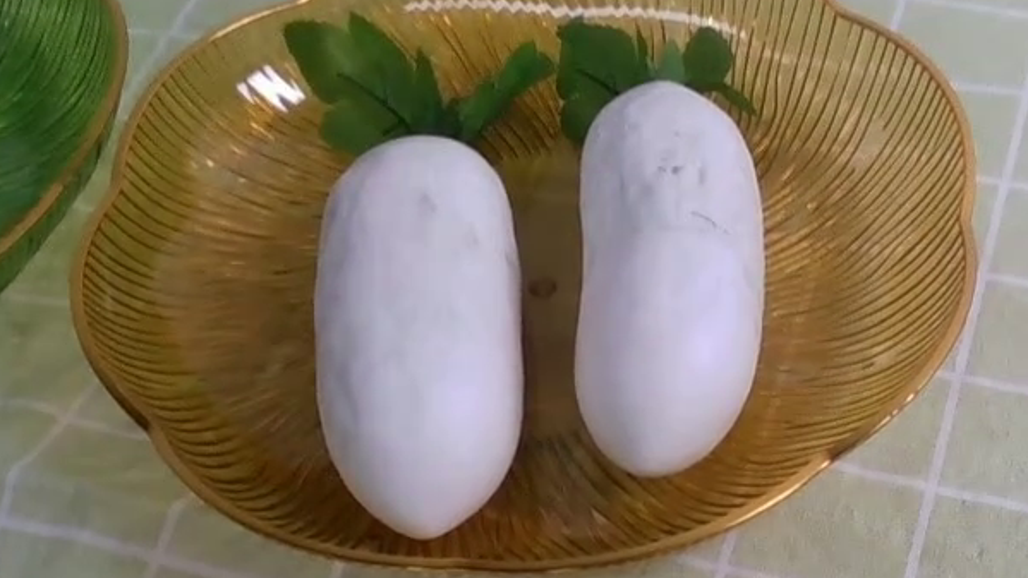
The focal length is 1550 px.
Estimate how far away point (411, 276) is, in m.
0.397
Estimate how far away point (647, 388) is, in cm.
38.7
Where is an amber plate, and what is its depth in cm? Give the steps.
Position in the image: (199, 247)
Opposite edges: (84, 246), (977, 246)
Size in the image = 977 - 84 = 893 px
True size: about 24.4 cm
Distance from the camera = focal length * true size / size in the image = 1550 * 24.4 / 893 = 42.4 cm
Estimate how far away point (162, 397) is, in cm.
41.8
